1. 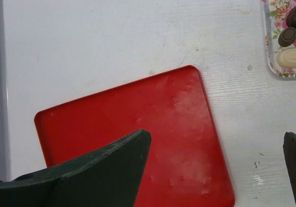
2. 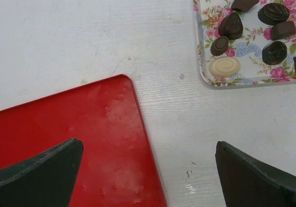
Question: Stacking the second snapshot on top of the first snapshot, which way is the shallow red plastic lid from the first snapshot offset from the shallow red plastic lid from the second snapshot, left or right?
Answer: Right.

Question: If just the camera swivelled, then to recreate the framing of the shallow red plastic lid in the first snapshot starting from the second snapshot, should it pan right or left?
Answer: Left.

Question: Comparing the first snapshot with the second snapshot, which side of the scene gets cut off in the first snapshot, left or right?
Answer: Right.

